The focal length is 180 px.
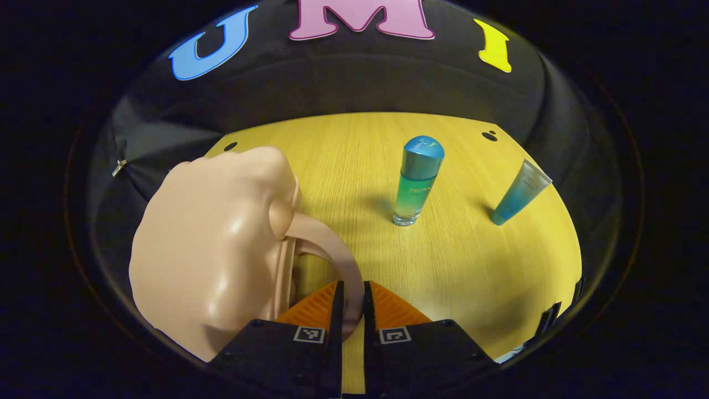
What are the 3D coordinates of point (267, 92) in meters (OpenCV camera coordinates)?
(-0.268, -0.373, 0.380)

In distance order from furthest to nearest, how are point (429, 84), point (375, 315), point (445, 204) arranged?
1. point (429, 84)
2. point (445, 204)
3. point (375, 315)

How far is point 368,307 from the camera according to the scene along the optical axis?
4.00 inches

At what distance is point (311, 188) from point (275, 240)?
0.547 ft

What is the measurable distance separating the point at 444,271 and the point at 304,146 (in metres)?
0.38

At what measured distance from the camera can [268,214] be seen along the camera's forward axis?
0.13 metres

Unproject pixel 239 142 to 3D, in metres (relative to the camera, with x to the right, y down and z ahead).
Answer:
(-0.376, -0.219, 0.443)

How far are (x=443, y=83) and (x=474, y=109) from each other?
0.16 meters

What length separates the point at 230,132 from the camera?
0.49m

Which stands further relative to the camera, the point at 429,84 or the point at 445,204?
the point at 429,84

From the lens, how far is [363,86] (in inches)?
15.59

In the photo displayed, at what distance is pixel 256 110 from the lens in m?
0.43

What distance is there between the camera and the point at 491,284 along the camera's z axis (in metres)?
0.16

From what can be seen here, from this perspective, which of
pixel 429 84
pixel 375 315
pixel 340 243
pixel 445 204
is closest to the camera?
pixel 375 315

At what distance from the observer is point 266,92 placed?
1.246 feet

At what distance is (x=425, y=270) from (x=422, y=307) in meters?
0.05

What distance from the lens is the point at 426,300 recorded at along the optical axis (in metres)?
0.17

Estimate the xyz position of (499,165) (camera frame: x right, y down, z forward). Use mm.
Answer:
(336, -102, 319)

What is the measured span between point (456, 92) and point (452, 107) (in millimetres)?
66

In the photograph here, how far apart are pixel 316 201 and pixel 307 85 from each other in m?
0.39

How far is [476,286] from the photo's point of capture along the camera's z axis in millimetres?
167

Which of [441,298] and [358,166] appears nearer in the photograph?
[441,298]
